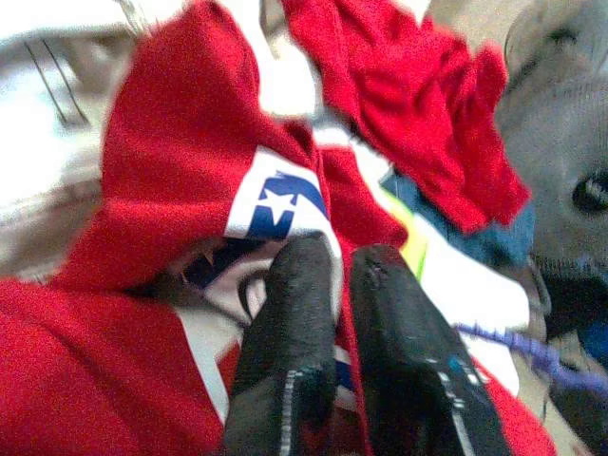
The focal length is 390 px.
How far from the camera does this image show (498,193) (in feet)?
0.995

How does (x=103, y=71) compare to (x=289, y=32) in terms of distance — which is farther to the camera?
(x=289, y=32)

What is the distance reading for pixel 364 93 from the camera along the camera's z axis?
0.274 m

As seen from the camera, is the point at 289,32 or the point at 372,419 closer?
the point at 372,419

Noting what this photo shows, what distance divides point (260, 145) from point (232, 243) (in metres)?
0.034

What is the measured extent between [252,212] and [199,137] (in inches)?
1.54

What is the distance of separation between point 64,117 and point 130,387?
0.117 meters

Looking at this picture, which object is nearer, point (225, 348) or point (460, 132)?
point (225, 348)

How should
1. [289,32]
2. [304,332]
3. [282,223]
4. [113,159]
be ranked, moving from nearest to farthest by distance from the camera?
[304,332], [282,223], [113,159], [289,32]

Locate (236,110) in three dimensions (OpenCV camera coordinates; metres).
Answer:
(-0.022, -0.038, 0.119)

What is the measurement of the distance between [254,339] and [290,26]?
10.50 inches

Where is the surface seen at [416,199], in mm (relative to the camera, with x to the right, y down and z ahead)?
(84, -25, 295)

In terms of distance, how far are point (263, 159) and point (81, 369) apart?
0.078 m

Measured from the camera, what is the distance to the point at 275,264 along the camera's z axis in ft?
0.281

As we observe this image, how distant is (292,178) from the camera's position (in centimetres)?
11.5

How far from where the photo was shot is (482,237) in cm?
33.0

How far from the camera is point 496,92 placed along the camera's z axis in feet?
1.018

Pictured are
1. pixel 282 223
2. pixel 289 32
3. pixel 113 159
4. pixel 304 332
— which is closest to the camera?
pixel 304 332

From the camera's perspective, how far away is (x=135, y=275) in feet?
0.375

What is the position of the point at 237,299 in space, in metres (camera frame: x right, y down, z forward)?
(-0.020, 0.019, 0.108)

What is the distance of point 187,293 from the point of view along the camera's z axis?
11.9 cm

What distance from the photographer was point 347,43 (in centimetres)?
28.8

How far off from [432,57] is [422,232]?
0.482 feet
